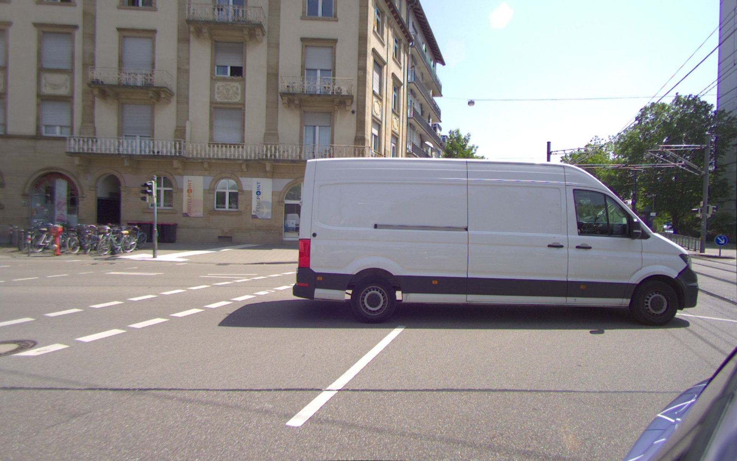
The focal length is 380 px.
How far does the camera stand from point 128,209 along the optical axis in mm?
21215

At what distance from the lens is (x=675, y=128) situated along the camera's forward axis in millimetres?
55712

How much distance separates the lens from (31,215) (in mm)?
21241

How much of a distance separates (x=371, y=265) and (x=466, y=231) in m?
1.55

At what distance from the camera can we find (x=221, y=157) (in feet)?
69.3

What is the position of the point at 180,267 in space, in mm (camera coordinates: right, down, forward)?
(-6331, 1400, 13217)

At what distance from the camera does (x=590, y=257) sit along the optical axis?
19.5 feet

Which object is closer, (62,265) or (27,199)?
(62,265)

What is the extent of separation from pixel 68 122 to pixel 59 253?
9129 millimetres

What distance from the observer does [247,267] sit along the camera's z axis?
1401 cm

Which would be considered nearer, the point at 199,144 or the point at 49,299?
the point at 49,299

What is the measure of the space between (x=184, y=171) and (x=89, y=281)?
12710 millimetres

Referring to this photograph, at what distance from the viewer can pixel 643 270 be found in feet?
19.4

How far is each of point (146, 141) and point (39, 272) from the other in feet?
35.9

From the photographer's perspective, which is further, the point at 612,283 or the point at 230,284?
the point at 230,284

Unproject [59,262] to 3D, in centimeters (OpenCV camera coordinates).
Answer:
(-1124, 128, 1407)

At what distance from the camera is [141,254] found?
1636cm

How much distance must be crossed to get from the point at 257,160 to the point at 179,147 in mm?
4526

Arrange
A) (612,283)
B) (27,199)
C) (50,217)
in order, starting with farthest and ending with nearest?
(50,217), (27,199), (612,283)

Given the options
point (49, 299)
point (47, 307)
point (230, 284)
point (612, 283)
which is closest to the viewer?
point (612, 283)

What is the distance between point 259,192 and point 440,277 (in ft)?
57.1

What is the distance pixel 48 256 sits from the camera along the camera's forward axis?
1539 cm

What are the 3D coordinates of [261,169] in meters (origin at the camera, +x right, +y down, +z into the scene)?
(-5.76, -3.10, 21.58)
